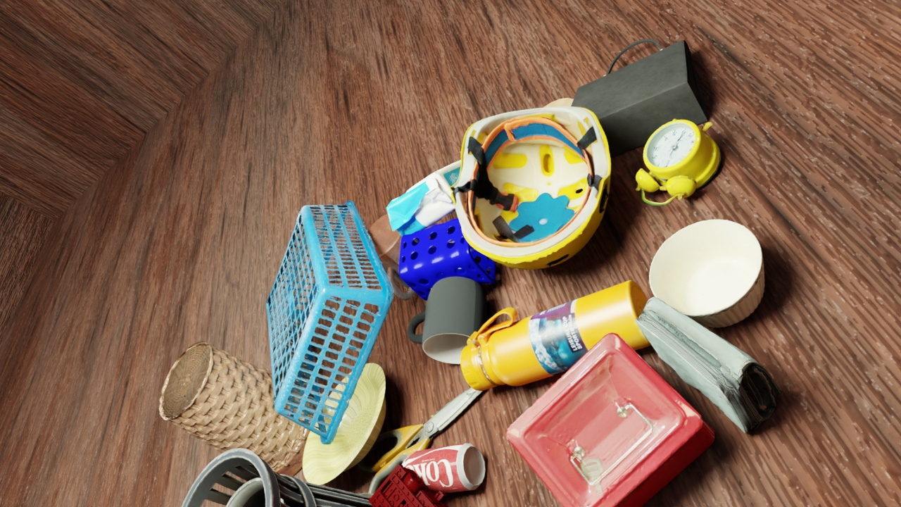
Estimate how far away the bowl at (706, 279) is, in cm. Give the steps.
Endpoints: (648, 273), (765, 273)
True size ≈ 12.4 cm
Size in the image = 765 - 648 = 117 px
Focal length ≈ 650 px
Depth = focal length × true size / size in the image = 650 × 12.4 / 117 = 68.9 cm
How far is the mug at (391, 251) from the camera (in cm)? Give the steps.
Endpoints: (379, 218), (411, 299)
True size ≈ 13.8 cm
Size in the image = √((411 - 379)² + (299 - 218)²) = 87 px
Depth = focal length × true size / size in the image = 650 × 13.8 / 87 = 103.1 cm
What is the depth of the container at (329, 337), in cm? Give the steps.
Endpoints: (355, 205), (280, 414)
True size ≈ 34.2 cm
Size in the image = √((355 - 280)² + (414 - 205)²) = 222 px
Depth = focal length × true size / size in the image = 650 × 34.2 / 222 = 100.1 cm
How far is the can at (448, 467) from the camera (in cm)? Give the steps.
Endpoints: (403, 467), (482, 454)
True size ≈ 9.7 cm
Size in the image = √((482 - 403)² + (467 - 454)²) = 80 px
Depth = focal length × true size / size in the image = 650 × 9.7 / 80 = 78.8 cm
